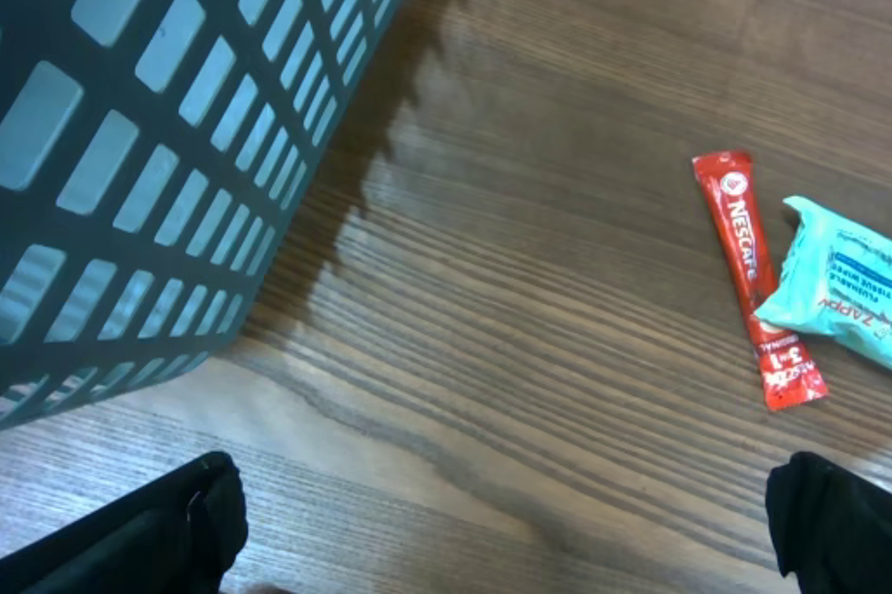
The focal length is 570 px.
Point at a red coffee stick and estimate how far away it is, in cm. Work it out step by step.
Pixel: (724, 169)
Endpoints: (722, 153), (799, 404)
Span in the image = √((799 − 722)² + (404 − 153)²) = 263 px
Actual span ≈ 15.3 cm
Depth = focal length × actual span ÷ span in the image = 570 × 15.3 ÷ 263 = 33.2 cm
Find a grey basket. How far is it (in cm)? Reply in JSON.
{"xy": [157, 80], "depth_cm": 14.9}
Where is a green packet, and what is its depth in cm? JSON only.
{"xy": [866, 292], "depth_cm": 30.6}
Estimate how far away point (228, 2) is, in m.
0.163
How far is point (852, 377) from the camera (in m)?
0.331
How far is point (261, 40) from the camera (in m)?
0.191
